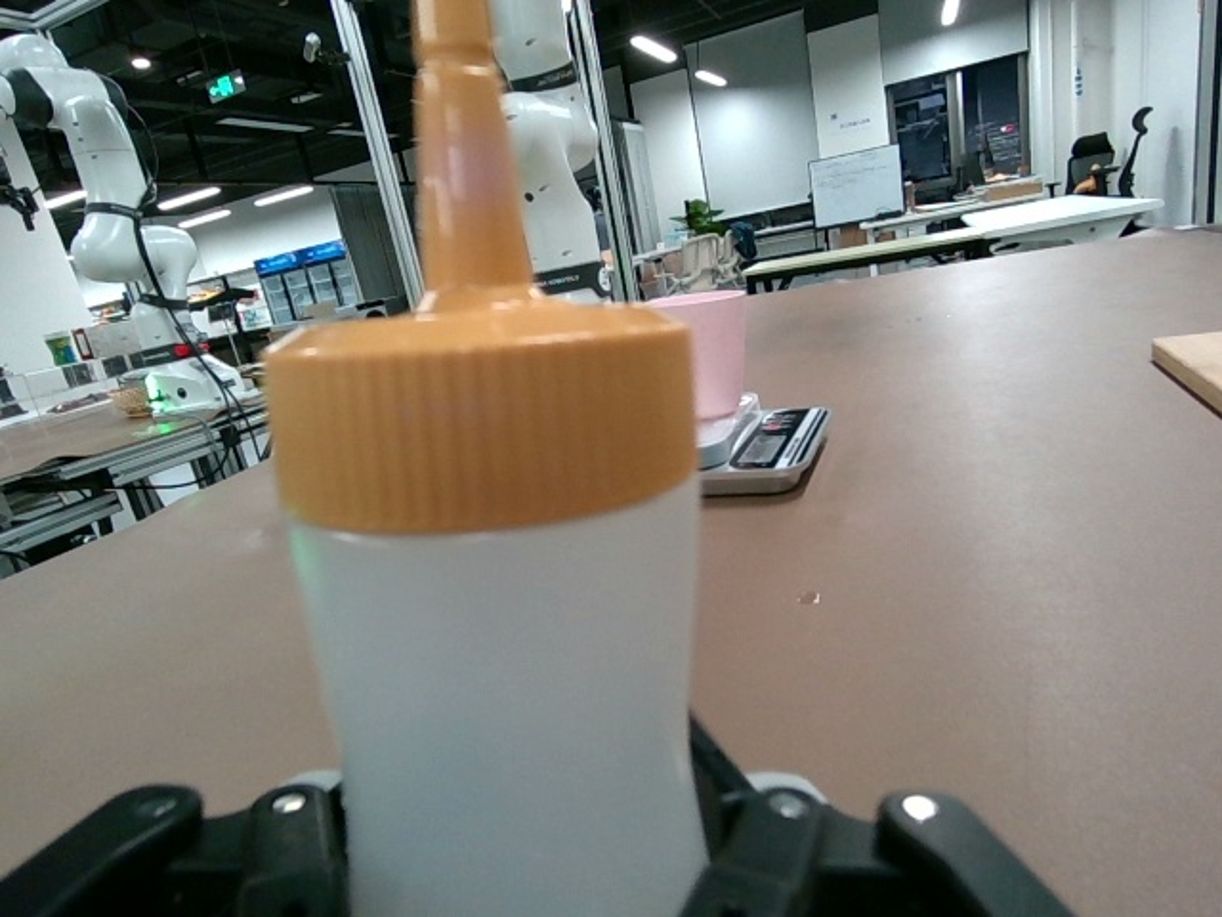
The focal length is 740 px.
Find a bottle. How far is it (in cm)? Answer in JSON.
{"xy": [485, 453], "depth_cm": 7.2}
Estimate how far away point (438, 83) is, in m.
0.082
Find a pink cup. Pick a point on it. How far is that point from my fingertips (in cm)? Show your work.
Where the fingertips would meet: at (567, 730), depth ≈ 16.4 cm
Pink cup: at (715, 314), depth ≈ 50.4 cm
Ahead = object depth - fingertip depth = 50.4 - 16.4 = 34.0 cm
Right of the fingertips ≈ 7.8 cm
Down from the fingertips ≈ -16.0 cm
Straight-line distance = √(ahead² + right² + down²) = √(34.0² + 7.8² + (-16.0)²) = 38.4 cm
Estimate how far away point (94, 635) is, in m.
0.452
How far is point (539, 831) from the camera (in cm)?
8.3
